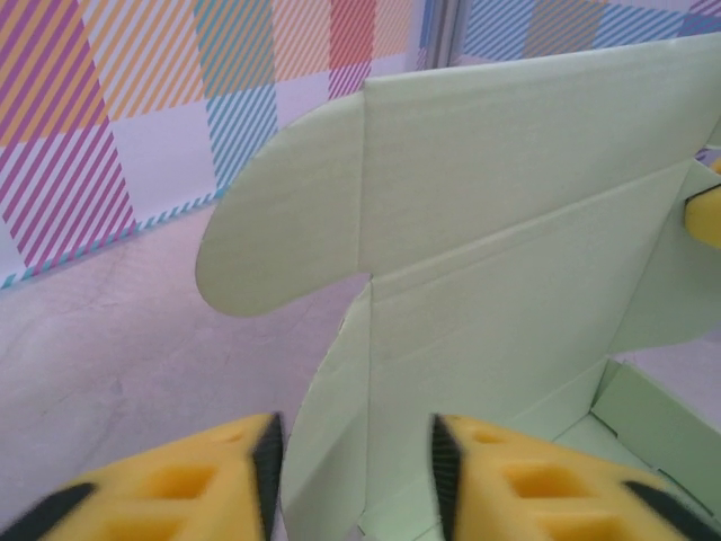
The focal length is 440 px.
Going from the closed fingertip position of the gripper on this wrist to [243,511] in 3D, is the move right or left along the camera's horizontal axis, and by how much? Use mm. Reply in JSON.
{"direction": "left", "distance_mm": 18}

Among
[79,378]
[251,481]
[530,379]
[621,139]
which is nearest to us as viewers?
[251,481]

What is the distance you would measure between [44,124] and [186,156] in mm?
115

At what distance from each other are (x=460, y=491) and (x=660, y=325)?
169 millimetres

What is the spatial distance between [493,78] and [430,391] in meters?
0.087

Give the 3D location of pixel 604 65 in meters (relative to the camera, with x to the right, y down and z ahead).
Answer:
(0.058, -0.048, 0.102)

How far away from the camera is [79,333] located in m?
0.262

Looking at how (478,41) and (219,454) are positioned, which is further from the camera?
(478,41)

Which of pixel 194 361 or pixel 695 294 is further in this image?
pixel 194 361

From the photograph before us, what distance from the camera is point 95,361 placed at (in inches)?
9.66

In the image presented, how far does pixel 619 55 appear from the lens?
103mm

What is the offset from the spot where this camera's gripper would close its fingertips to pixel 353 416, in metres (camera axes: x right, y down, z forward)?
(-0.001, 0.001, 0.017)

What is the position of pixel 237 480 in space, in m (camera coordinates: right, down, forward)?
(-0.017, 0.031, 0.065)

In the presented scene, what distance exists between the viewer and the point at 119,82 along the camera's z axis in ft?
1.059

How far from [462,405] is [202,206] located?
326mm

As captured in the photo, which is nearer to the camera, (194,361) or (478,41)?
(194,361)

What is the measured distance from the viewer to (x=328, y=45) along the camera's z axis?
0.489 metres

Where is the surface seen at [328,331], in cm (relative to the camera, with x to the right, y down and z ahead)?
(-1.6, 3.8, 27.7)

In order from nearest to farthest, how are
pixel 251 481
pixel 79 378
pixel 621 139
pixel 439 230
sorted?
1. pixel 251 481
2. pixel 439 230
3. pixel 621 139
4. pixel 79 378

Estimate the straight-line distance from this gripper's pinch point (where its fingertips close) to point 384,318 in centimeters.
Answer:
2.7

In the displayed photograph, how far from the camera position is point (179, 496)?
0.073 meters

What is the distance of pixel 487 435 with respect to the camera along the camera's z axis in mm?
79

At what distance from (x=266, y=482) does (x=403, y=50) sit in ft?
2.112

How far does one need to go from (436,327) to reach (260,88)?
38.8 centimetres

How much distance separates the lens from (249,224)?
0.072 m

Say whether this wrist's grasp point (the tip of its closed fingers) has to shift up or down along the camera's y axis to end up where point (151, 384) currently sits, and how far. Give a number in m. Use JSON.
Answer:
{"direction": "down", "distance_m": 0.025}

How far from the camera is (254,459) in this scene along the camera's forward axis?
7.3 centimetres
